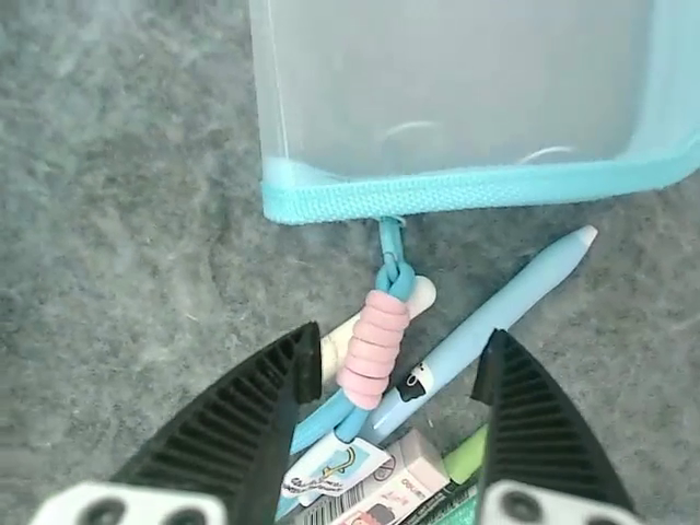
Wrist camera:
- Please estimate how far the blue pen at column 498, row 307 lies from the pink bead strap at column 372, row 352. Report lengths in cm. Number only.
= 4.5
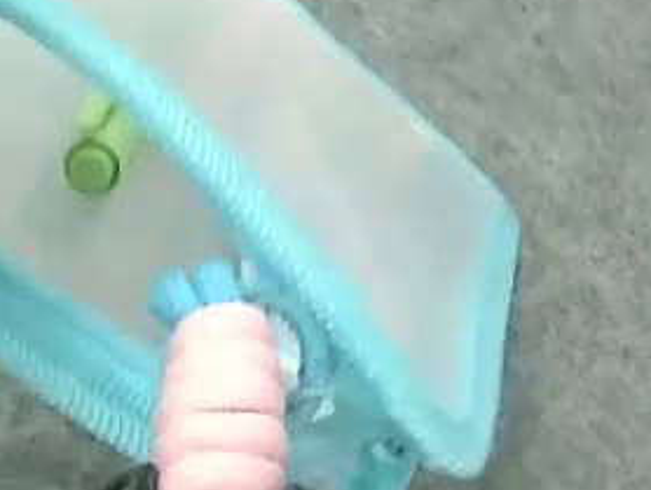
- Please estimate how far the point at column 546, row 123 lies from the point at column 396, row 83. Report lengths in cm. Number only.
= 5.5
